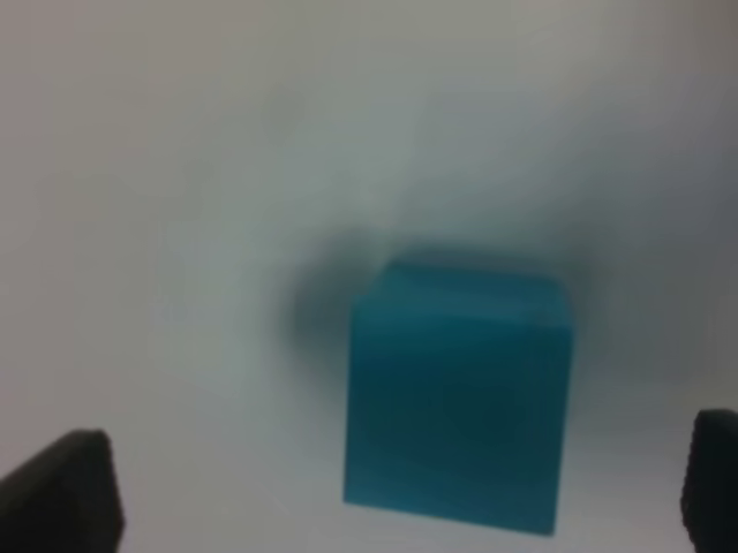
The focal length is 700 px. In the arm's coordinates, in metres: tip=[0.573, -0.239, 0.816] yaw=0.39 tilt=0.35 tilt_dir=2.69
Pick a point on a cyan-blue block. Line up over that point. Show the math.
Cyan-blue block: pixel (462, 351)
Where the gripper would land: (396, 431)
Error right in the image ≈ 0.012 m
Error up in the image ≈ 0.016 m
Image right, in the arm's axes = (cos(yaw), sin(yaw)) = (cos(0.39), sin(0.39)) = (0.925, 0.380)
Image up, in the arm's axes = (-sin(yaw), cos(yaw)) = (-0.380, 0.925)
Move = error right × image right + error up × image up = 0.012 × (0.925, 0.380) + 0.016 × (-0.380, 0.925) = (0.005, 0.019) m
Goal = tip + move = (0.573, -0.239) + (0.005, 0.019) = (0.578, -0.220) m
Length of the move = √(0.005² + 0.019²) = 0.01965 m
Lined up before the move (within 0.02 m)? 0.01965 < 0.02, so yes
